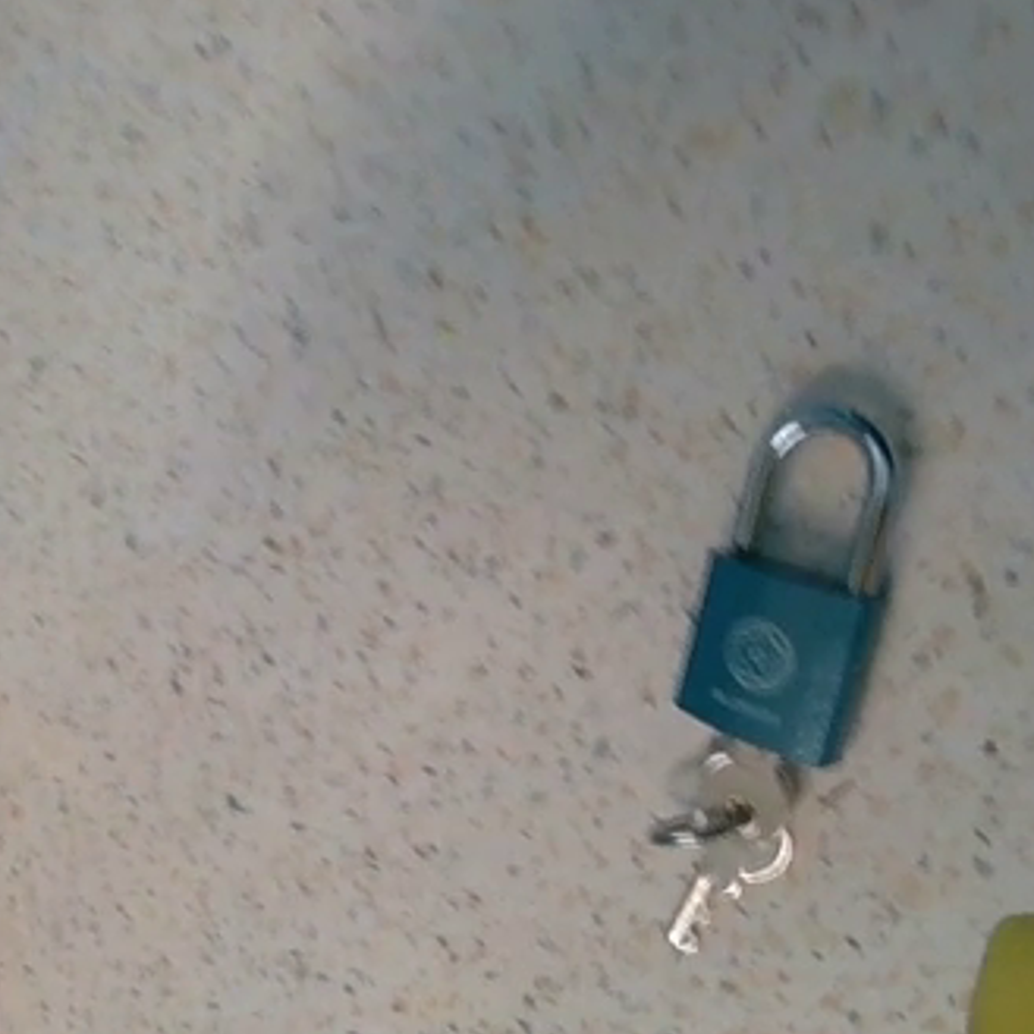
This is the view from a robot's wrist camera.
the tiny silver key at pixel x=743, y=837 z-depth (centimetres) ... 18.4
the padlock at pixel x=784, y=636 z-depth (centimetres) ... 16.7
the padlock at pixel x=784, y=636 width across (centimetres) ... 2.3
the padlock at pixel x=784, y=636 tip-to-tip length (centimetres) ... 4.9
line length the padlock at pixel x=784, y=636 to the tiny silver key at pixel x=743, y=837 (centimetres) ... 3.5
